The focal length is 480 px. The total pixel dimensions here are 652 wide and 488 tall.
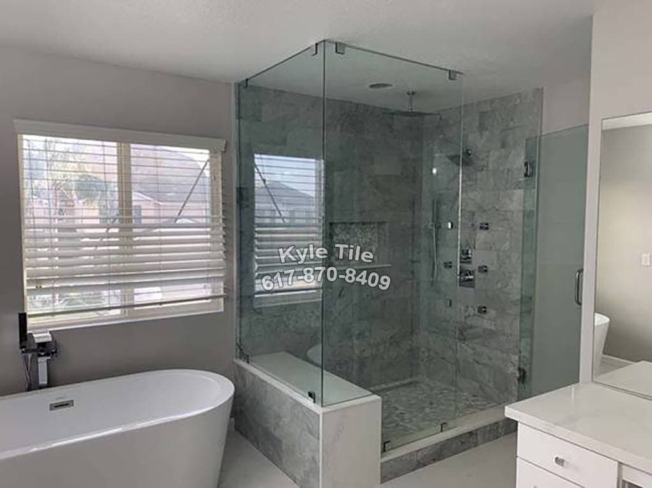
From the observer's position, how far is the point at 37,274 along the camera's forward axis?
115 inches

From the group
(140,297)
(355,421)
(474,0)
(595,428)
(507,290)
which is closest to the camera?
(595,428)

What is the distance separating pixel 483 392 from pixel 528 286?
998 millimetres

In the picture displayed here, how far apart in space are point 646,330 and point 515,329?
5.69 feet

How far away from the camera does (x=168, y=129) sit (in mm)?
3318

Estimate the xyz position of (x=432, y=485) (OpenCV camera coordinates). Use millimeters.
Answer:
(633, 1432, 2852)

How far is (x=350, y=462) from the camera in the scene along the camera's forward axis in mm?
2746

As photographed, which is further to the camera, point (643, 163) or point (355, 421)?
point (355, 421)

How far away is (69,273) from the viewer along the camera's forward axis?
3018 mm

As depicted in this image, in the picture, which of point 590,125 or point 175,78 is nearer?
point 590,125

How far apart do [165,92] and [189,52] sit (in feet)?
1.89

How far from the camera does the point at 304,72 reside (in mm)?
3041

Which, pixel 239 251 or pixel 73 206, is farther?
pixel 239 251

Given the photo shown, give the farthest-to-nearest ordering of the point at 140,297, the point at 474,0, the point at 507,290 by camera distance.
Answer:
the point at 507,290, the point at 140,297, the point at 474,0

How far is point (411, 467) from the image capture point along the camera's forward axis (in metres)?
2.99

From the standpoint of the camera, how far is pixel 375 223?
389 cm

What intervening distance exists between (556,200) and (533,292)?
725 millimetres

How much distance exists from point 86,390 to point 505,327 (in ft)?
10.2

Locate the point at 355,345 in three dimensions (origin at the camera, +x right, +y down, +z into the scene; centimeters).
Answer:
(23, 80, 377)

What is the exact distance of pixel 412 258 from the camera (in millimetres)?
4098

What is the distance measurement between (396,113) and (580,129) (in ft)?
4.35

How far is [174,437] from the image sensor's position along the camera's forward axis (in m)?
2.49

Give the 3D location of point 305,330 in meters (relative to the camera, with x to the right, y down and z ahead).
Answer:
(-0.15, 0.62, 3.45)
